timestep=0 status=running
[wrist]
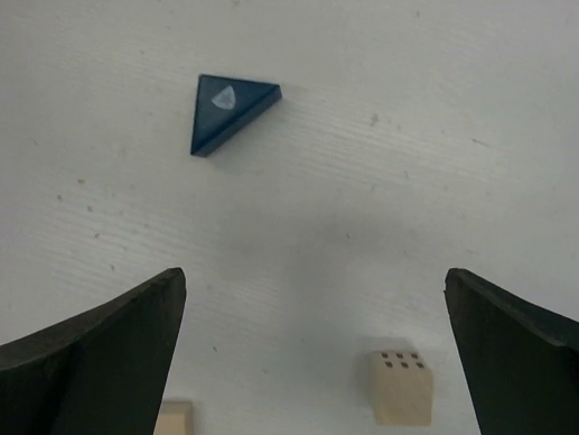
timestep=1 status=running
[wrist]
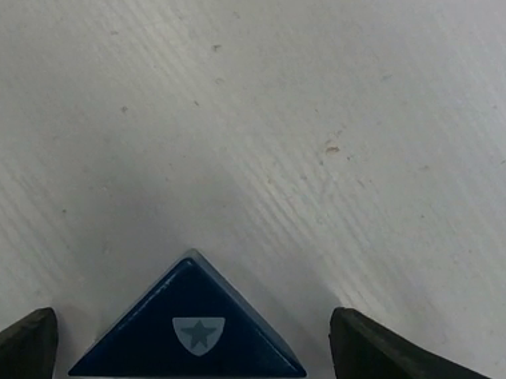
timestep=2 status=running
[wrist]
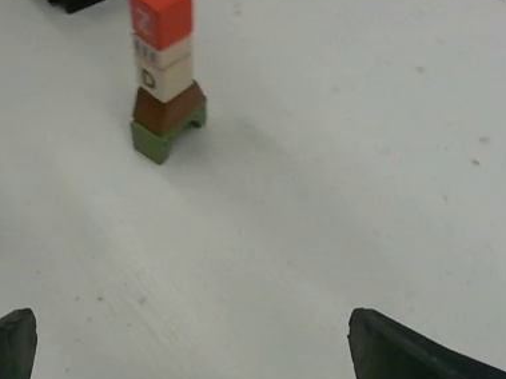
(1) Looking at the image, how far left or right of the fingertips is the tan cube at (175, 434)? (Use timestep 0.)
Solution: left by 80 millimetres
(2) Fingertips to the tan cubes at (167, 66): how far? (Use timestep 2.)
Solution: 248 millimetres
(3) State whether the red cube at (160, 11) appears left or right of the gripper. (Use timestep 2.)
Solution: left
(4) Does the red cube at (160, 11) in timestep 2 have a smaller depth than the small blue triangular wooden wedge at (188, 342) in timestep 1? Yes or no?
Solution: no
